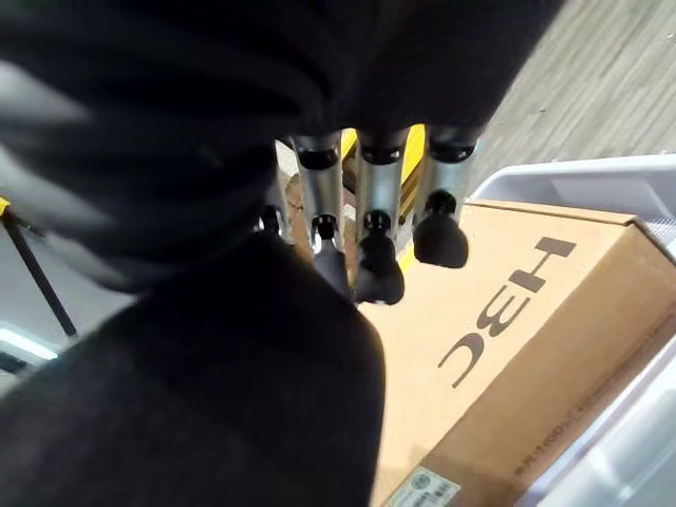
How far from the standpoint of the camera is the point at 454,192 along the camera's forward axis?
11.6 cm

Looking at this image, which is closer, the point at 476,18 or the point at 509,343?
the point at 476,18

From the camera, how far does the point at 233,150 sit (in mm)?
61

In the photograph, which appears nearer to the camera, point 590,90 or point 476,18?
point 476,18

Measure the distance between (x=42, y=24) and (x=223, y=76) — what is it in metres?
0.023

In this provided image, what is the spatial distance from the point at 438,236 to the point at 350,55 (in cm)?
7.2

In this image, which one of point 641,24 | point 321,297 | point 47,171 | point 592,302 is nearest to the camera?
point 47,171

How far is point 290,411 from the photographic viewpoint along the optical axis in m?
0.063

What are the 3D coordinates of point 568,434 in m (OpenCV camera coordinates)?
(0.218, 0.144, 0.292)

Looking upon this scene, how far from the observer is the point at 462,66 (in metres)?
0.073

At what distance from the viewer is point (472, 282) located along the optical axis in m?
0.369

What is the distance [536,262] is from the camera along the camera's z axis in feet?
1.006

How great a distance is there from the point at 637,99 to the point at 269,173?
122.8cm

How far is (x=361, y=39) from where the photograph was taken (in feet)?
0.200

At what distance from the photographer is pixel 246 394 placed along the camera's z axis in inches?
2.45

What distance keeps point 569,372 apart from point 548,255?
101mm

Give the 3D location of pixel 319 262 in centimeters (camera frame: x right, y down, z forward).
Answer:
(-0.1, -0.3, 12.3)

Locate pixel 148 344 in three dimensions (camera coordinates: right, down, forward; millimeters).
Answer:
(-34, 14, 64)

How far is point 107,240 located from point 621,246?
329 mm

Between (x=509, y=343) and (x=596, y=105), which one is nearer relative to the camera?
(x=509, y=343)

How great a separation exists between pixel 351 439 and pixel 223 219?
2.04 inches

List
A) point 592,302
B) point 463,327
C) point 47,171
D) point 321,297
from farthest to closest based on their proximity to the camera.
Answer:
1. point 463,327
2. point 592,302
3. point 321,297
4. point 47,171

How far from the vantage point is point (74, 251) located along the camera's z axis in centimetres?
6.6
